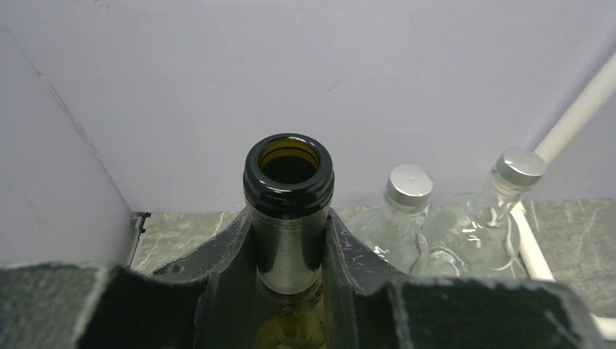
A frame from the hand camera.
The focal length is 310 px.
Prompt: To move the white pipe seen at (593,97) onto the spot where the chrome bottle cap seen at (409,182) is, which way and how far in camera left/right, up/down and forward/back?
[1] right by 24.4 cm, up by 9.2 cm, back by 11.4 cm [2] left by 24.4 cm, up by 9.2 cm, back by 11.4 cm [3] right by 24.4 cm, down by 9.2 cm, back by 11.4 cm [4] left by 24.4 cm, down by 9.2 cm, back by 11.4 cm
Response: 4

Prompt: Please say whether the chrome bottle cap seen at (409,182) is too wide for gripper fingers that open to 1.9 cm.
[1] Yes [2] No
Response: 1

